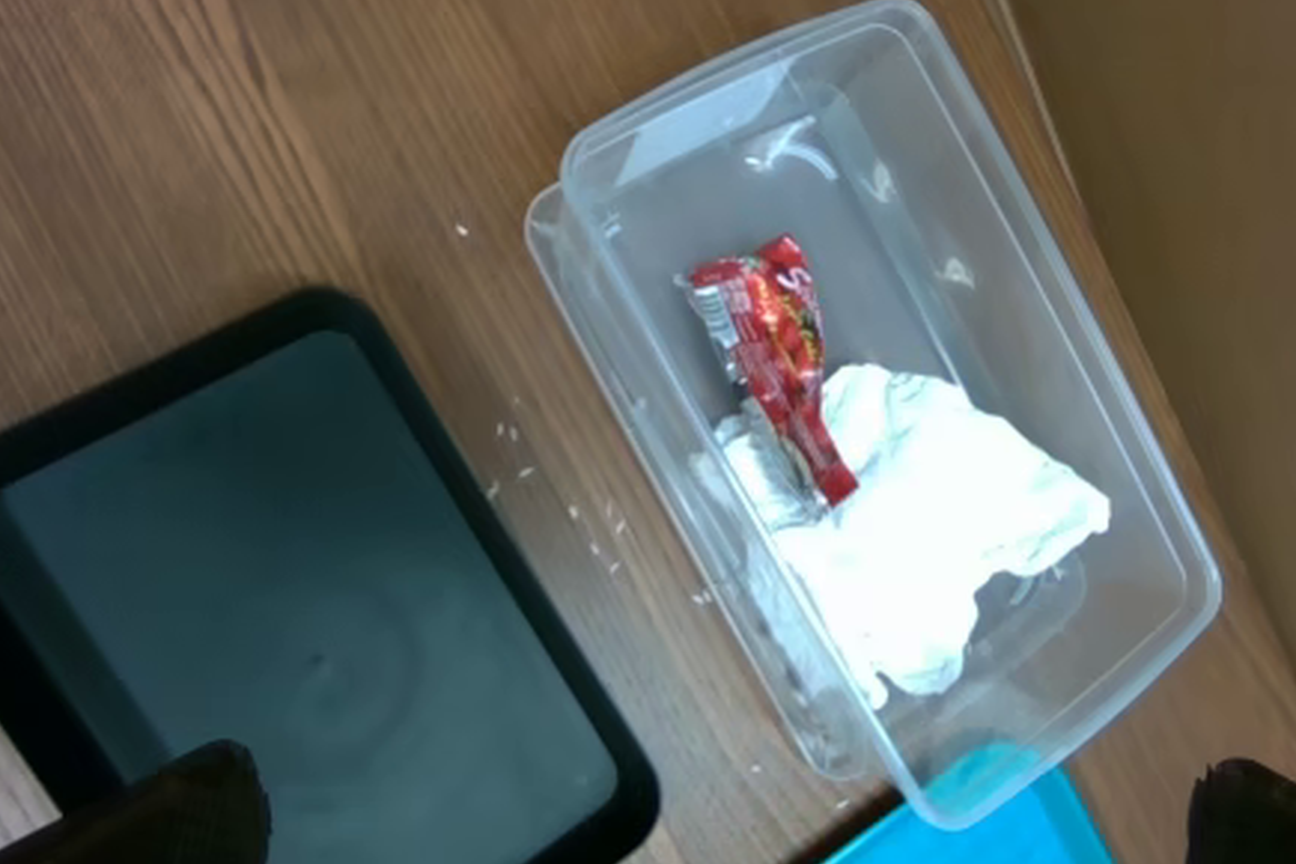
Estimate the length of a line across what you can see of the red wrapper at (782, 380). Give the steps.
Physical size ~ 12.3 cm
Opposite edges: (740, 257), (823, 496)
Apparent size = sqrt((823 - 740)**2 + (496 - 257)**2) = 253 px
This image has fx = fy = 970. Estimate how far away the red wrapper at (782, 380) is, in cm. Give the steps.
Distance from the camera = focal length * physical size / apparent size = 970 * 12.3 / 253 = 47.2 cm
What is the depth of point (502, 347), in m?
0.45
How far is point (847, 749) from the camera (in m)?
0.48
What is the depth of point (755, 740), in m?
0.47
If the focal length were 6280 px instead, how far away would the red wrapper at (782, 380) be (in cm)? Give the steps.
Distance from the camera = focal length * physical size / apparent size = 6280 * 12.3 / 253 = 305.3 cm
